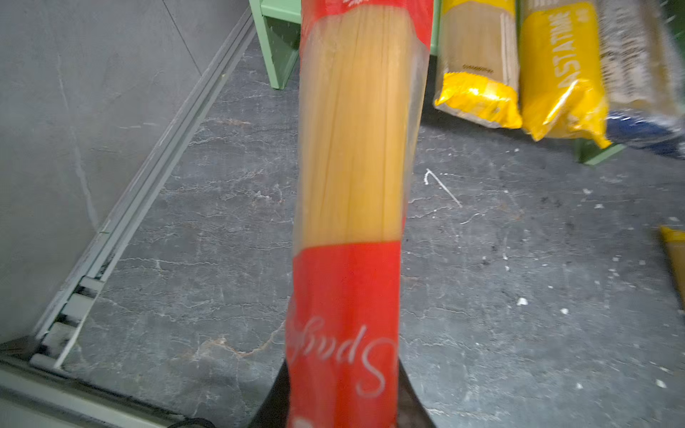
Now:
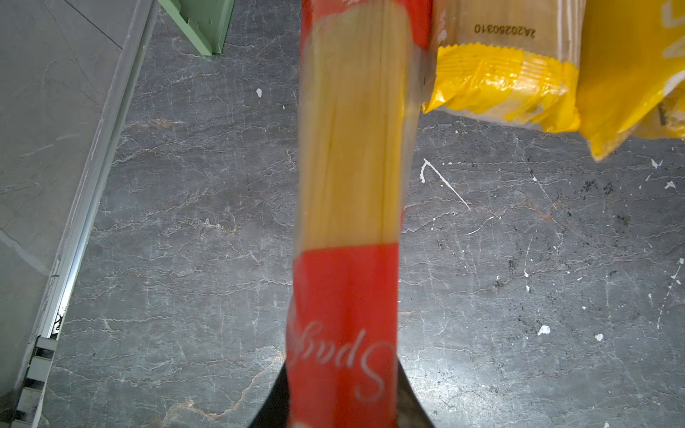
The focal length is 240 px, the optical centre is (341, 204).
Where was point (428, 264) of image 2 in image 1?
[431, 242]
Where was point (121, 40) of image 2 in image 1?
[205, 70]
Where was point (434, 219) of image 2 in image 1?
[434, 210]
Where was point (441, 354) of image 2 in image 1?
[442, 314]
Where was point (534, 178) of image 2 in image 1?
[506, 190]
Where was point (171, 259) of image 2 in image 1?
[225, 217]
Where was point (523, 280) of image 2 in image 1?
[503, 262]
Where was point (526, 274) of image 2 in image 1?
[505, 257]
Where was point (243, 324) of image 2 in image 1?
[279, 275]
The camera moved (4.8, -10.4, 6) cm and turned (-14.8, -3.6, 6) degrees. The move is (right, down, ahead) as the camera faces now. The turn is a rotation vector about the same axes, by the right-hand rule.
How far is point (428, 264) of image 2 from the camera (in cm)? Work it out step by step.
In image 1: (431, 242)
Lens distortion: small
With the camera's turn undone = (431, 242) rotated by (14.8, 3.6, -6) degrees = (449, 169)
Disparity in y = 169 - 264 = -95 px
Pixels from centre = 169 - 204 = -35 px
Depth = (focal length * move down - pixels from centre * move ahead) / disparity = (240 * (-10.4) - (-35) * 6) / (-95) = (-2496 - (-210)) / (-95) = -2286 / (-95) = 24.1 cm
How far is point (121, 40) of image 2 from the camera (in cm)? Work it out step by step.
In image 1: (205, 70)
Lens distortion: small, but non-square pixels can throw off triangulation
Depth ~ 33.1 cm
